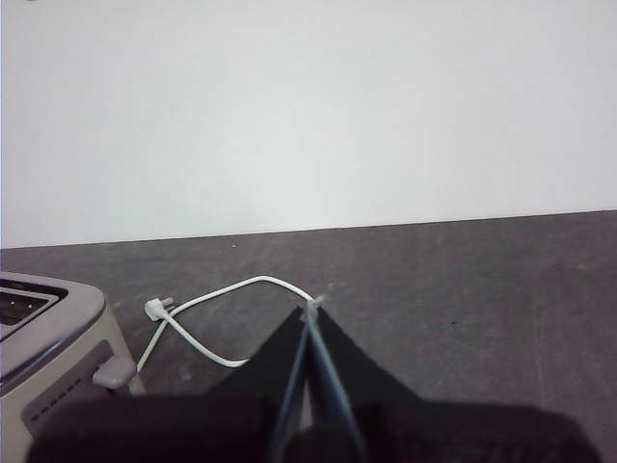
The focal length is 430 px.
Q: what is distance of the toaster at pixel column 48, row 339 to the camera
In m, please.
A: Depth: 0.335 m.
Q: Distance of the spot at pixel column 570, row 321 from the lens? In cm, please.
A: 52.5 cm.
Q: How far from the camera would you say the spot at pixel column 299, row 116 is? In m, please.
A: About 0.746 m from the camera.
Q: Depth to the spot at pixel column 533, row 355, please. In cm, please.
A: The spot at pixel column 533, row 355 sits about 48.8 cm away.
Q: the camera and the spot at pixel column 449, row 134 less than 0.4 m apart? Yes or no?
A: No
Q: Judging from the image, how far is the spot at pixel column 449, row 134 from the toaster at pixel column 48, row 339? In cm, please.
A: Straight line: 62.8 cm.
